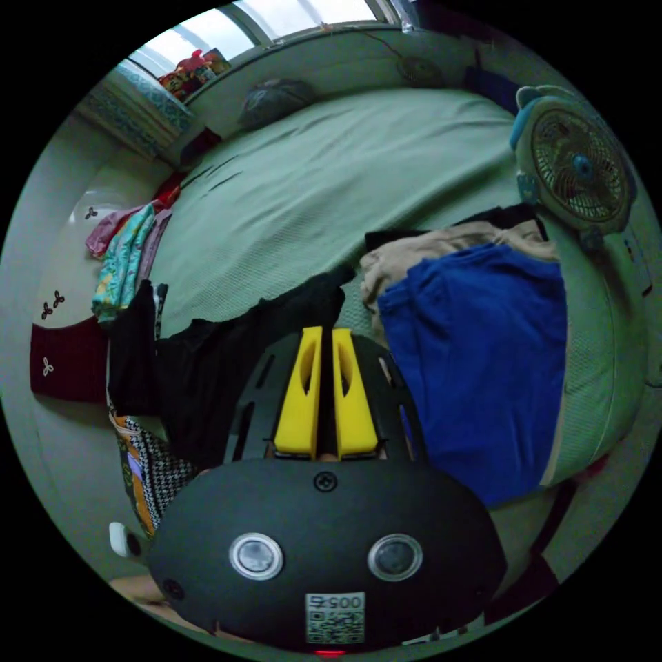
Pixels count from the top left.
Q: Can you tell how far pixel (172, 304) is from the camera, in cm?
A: 50.0 cm.
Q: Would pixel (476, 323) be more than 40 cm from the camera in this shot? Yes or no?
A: No.
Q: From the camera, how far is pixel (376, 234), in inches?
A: 10.9 in.
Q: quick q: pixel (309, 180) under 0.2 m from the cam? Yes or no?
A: No.
